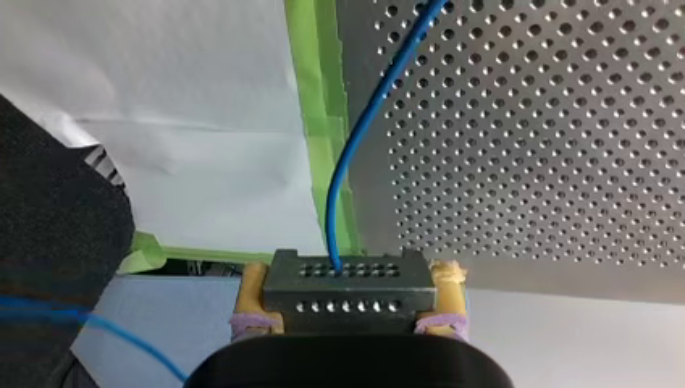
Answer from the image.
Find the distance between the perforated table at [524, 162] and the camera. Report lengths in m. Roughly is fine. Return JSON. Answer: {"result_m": 0.42}
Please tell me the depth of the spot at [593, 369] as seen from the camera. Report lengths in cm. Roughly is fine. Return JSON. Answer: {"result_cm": 62}
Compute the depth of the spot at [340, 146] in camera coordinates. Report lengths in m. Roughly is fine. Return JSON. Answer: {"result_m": 0.44}
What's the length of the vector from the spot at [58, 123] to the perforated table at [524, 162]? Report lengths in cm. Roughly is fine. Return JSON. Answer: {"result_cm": 47}
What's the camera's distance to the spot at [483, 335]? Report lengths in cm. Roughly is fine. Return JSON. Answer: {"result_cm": 61}
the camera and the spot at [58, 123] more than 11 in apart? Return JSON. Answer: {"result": true}
